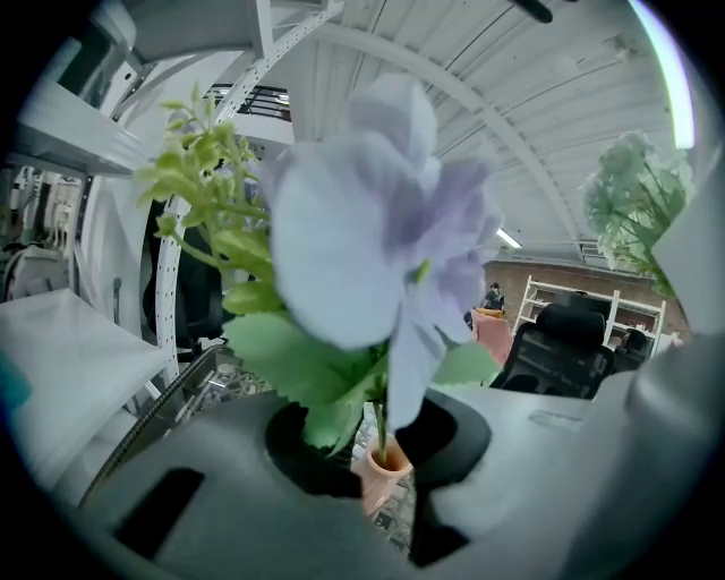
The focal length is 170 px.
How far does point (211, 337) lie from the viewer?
0.607m

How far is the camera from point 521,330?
0.715 m

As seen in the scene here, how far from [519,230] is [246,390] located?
14.817ft

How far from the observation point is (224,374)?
271 millimetres

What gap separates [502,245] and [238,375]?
490.3cm

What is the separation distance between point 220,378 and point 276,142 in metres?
3.548

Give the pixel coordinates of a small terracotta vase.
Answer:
[382, 482]

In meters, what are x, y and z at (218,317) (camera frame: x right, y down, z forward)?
(-0.652, 0.132, 0.616)

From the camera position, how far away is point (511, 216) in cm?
253.3

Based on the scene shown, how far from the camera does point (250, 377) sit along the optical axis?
0.981 ft

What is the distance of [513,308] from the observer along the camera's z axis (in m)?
3.353

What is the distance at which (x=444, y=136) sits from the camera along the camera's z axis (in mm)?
1596

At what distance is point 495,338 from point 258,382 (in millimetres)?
2114

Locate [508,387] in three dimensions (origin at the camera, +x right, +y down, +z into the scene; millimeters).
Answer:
(651, 459, 582)

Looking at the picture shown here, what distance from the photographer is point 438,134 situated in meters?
1.598
